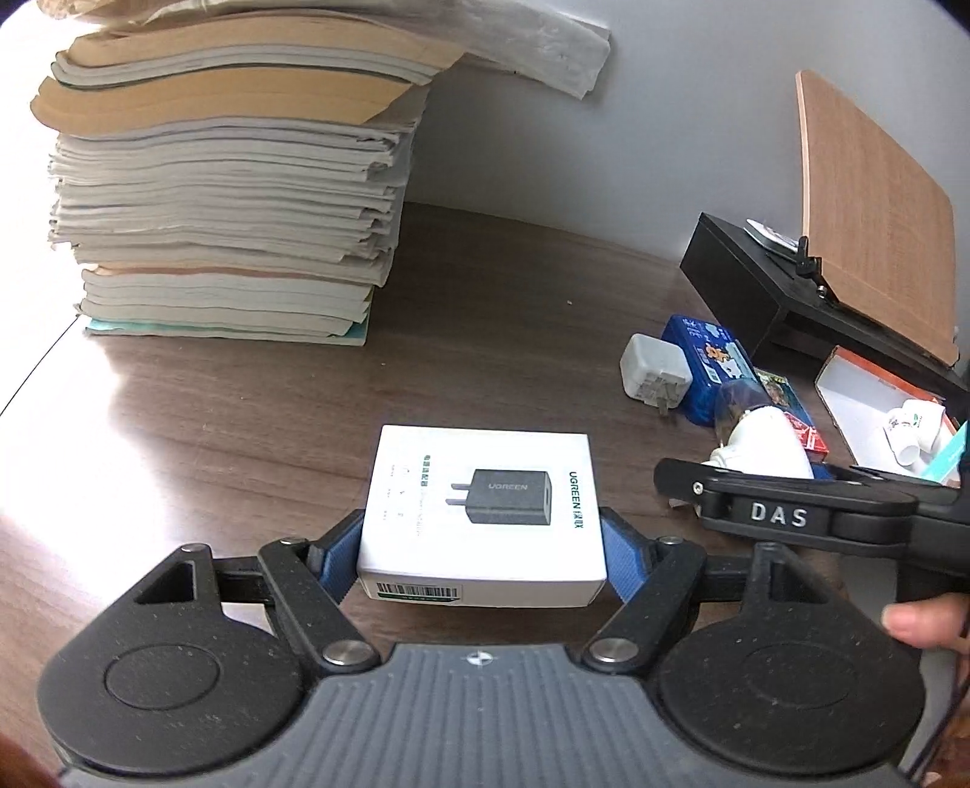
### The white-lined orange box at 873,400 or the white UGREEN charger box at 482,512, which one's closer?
the white UGREEN charger box

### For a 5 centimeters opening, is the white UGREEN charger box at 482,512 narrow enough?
no

